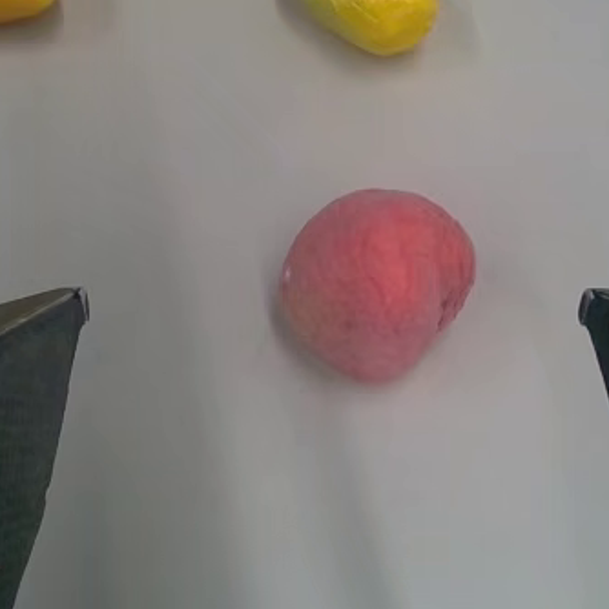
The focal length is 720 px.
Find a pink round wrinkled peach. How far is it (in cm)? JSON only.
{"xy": [380, 267], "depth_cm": 20.3}
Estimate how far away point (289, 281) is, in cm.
22.6
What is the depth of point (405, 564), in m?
0.213
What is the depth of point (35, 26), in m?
0.339
